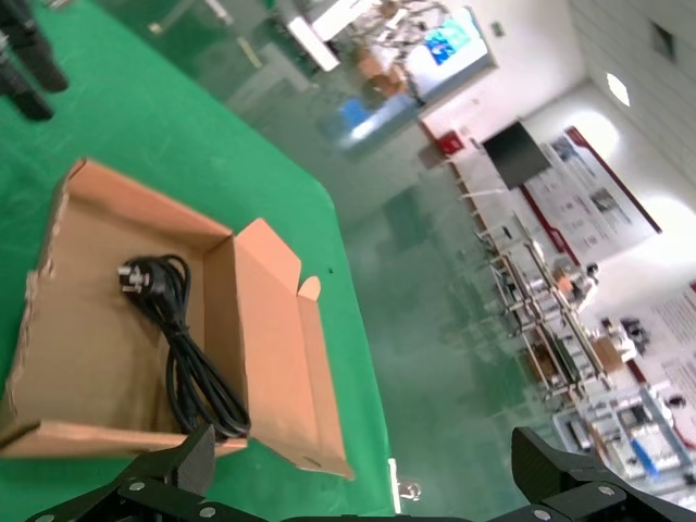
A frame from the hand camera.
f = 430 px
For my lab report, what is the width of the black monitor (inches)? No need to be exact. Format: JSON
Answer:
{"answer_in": 23}
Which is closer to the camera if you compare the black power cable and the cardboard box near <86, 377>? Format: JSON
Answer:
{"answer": "cardboard box"}
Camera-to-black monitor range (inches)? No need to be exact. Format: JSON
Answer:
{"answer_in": 221}
